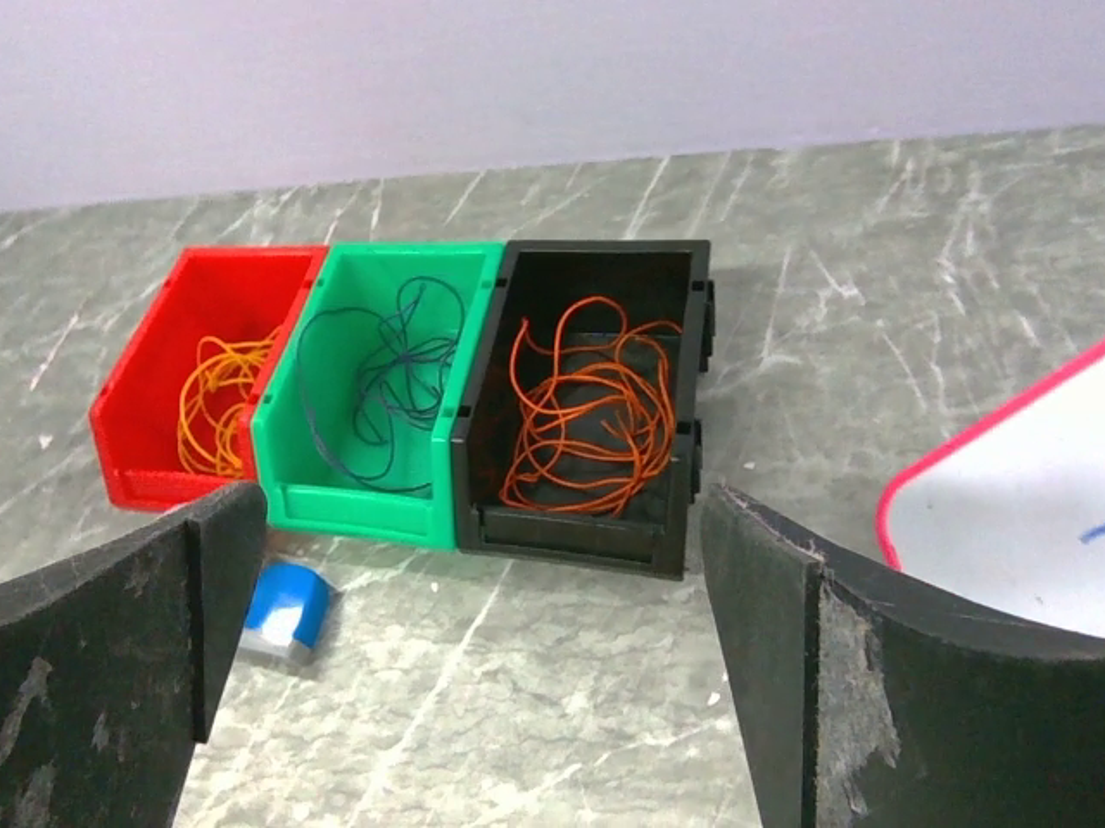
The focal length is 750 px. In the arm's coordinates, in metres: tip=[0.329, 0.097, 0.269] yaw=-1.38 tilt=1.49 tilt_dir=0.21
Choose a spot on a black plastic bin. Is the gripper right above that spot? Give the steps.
Black plastic bin: pixel (650, 275)
Where the gripper would land: (622, 758)
Offset right in the image ≈ 0.043 m
Offset up in the image ≈ 0.245 m
Image right, in the arm's axes = (cos(yaw), sin(yaw)) = (cos(-1.38), sin(-1.38)) = (0.190, -0.982)
Image up, in the arm's axes = (-sin(yaw), cos(yaw)) = (0.982, 0.190)
Move = offset right · image right + offset up · image up = 0.043 · (0.190, -0.982) + 0.245 · (0.982, 0.190) = (0.249, 0.004) m
Target = tip + move = (0.329, 0.097) + (0.249, 0.004) = (0.578, 0.101) m
Distance to move = √(0.249² + 0.004²) = 0.249 m
Lined up (within 0.02 m)? 0.249 ≥ 0.02, so no
